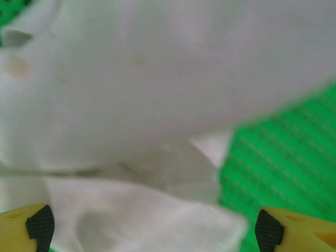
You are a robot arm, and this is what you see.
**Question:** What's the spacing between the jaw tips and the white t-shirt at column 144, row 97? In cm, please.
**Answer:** Something like 4.9 centimeters.

